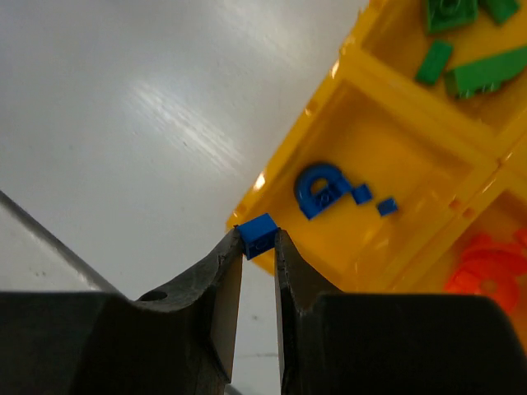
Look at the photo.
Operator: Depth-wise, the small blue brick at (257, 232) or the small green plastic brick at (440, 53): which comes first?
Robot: Between the small blue brick at (257, 232) and the small green plastic brick at (440, 53), the lens is nearest to the small blue brick.
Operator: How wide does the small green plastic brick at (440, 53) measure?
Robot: To fit around the small green plastic brick at (440, 53), the fingers should spread 1.6 cm.
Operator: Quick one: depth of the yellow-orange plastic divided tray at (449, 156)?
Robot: The camera's distance to the yellow-orange plastic divided tray at (449, 156) comes out to 21.3 cm.
